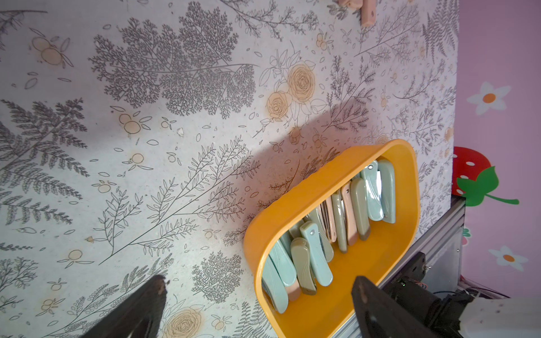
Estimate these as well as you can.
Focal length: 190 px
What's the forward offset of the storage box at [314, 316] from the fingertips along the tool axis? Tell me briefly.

The approach-axis offset between the TCP and the storage box at [314, 316] is 7.8 centimeters.

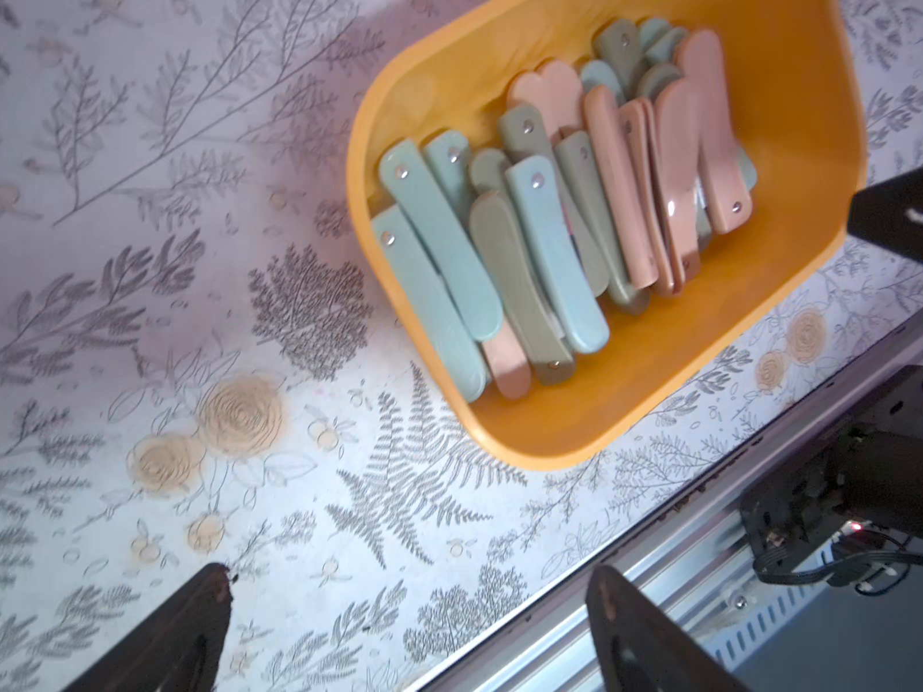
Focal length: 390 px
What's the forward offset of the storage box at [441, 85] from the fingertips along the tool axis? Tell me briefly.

The approach-axis offset between the TCP and the storage box at [441, 85] is 13.2 centimeters.

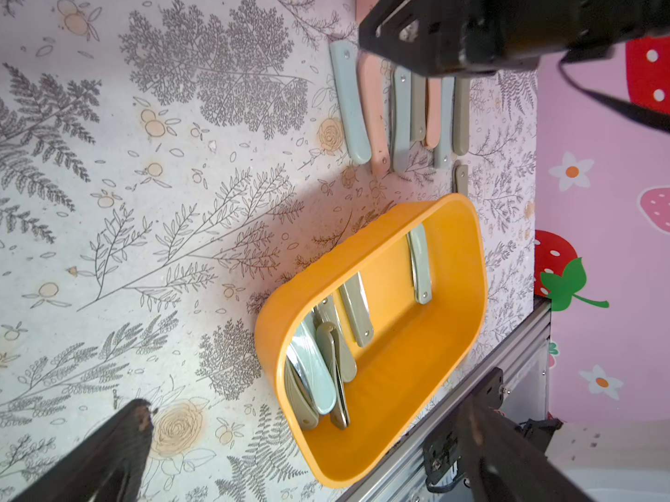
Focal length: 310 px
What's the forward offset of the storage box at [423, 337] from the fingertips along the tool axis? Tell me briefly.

The approach-axis offset between the TCP and the storage box at [423, 337] is 19.9 centimeters.

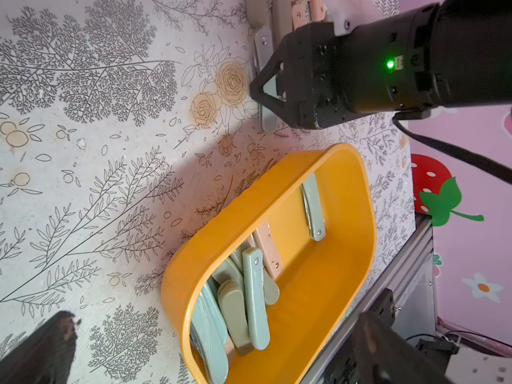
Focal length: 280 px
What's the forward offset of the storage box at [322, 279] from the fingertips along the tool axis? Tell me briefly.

The approach-axis offset between the TCP and the storage box at [322, 279] is 17.7 centimeters.

